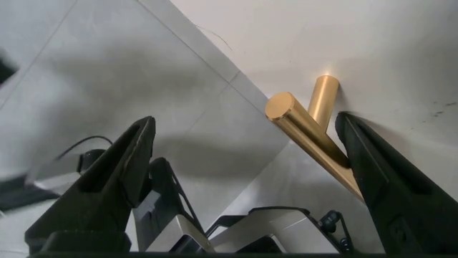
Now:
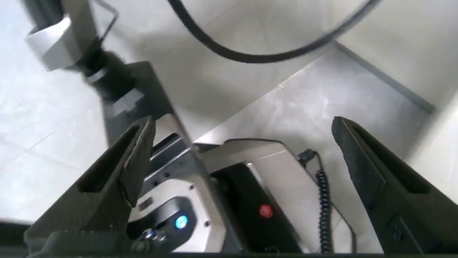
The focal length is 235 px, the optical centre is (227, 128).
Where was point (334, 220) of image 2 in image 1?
out of view
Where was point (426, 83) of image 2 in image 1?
out of view
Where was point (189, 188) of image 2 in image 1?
out of view
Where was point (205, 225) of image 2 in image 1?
out of view
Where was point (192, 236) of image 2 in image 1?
out of view
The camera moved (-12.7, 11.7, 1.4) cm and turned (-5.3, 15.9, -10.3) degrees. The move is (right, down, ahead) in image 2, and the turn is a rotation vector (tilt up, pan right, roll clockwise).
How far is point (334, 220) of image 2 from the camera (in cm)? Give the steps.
Same point in image 1: out of view, so can't triangulate
Estimated depth ~ 58.6 cm
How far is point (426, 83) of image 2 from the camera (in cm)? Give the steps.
Same point in image 1: out of view, so can't triangulate
Estimated depth ~ 55.3 cm
